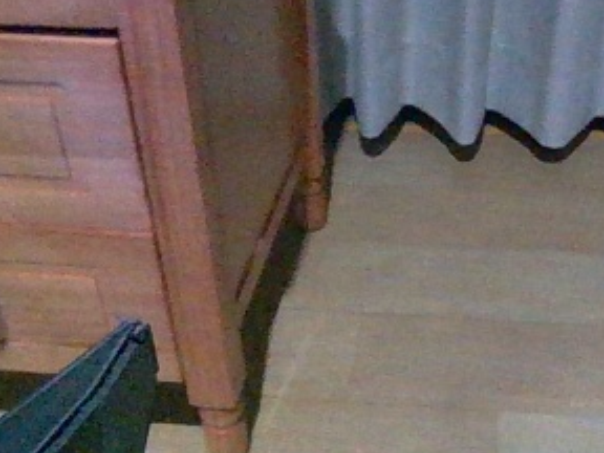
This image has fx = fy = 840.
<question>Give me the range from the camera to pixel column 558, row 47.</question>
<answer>It's roughly 104.0 cm from the lens.</answer>
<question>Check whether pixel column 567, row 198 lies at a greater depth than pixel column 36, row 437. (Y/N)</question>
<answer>Y.</answer>
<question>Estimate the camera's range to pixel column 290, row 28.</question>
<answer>Depth: 80.1 cm.</answer>
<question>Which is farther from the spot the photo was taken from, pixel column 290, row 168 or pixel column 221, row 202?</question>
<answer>Pixel column 290, row 168 lies farther out.</answer>
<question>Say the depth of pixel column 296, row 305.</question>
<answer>Depth: 92.9 cm.</answer>
